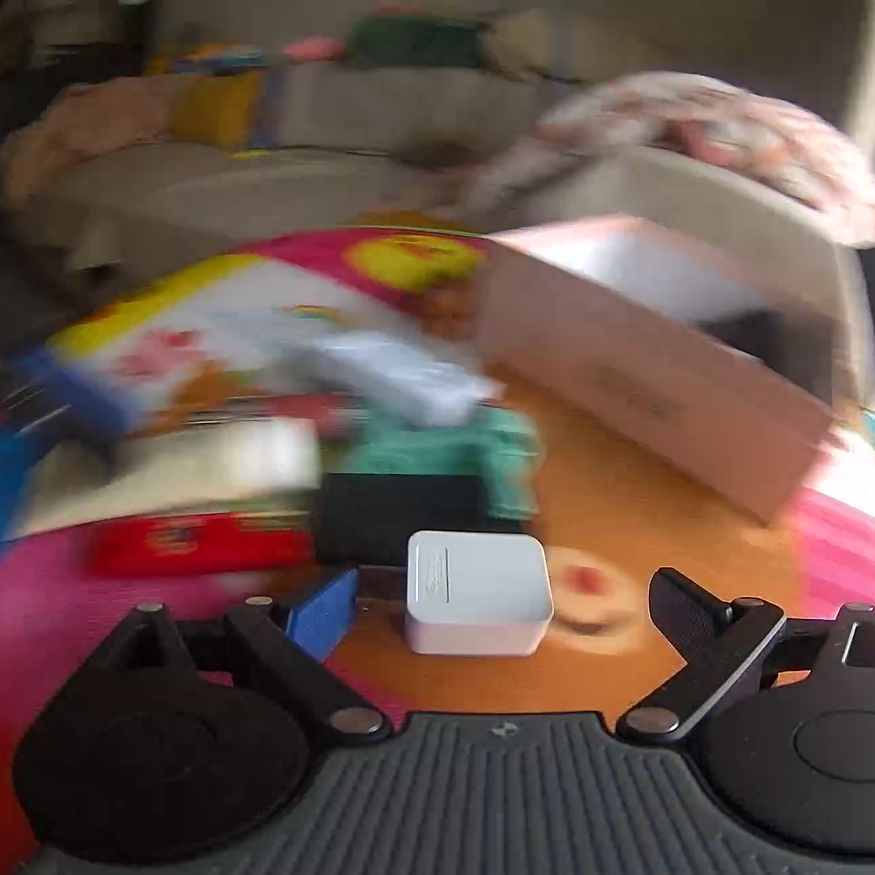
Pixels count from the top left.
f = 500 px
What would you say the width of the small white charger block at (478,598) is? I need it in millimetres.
I'd say 35mm.
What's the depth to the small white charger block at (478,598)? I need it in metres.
Estimated at 0.117m.
